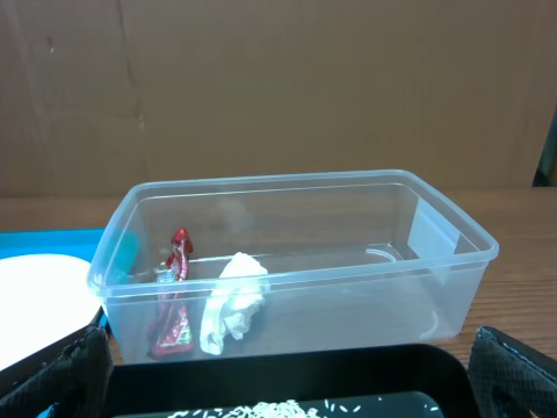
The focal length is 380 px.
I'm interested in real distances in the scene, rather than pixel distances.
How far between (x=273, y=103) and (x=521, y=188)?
467 mm

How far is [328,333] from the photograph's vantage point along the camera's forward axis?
0.314 metres

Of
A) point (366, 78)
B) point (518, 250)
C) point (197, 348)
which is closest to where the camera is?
point (197, 348)

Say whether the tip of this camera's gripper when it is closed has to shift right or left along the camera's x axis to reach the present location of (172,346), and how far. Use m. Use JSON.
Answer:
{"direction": "left", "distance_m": 0.085}

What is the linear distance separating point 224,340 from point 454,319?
0.205 m

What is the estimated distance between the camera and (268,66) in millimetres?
557

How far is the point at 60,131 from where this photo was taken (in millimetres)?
579

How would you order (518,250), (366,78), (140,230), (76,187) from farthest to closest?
(76,187) > (366,78) > (518,250) > (140,230)

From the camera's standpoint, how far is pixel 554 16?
0.552 meters

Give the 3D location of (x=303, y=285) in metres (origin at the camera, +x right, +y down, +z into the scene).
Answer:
(0.019, 0.056, 0.280)

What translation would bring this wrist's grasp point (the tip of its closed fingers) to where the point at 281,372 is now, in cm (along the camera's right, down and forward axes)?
(0.0, 8.4, 17.7)

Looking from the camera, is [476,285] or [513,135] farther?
[513,135]

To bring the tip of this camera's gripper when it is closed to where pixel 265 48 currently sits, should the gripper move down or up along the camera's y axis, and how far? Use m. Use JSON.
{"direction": "up", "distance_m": 0.268}

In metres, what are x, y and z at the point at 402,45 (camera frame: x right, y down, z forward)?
(0.186, -0.244, 0.556)

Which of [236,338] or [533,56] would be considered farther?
[533,56]

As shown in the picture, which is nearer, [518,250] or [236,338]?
[236,338]

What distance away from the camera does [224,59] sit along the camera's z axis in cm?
54.9

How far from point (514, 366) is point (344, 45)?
0.550 metres

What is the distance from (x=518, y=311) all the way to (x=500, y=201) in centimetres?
29.3

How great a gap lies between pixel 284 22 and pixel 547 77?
0.433 m

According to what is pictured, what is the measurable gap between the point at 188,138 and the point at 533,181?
61.7cm

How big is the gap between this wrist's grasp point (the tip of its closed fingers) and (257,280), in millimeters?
178

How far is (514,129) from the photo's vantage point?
626 millimetres

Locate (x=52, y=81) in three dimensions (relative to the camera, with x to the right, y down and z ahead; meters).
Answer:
(-0.325, -0.183, 0.546)

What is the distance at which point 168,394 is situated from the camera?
0.272 m

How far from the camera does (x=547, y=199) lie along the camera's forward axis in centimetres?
62.3

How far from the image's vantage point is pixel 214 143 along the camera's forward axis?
604 mm
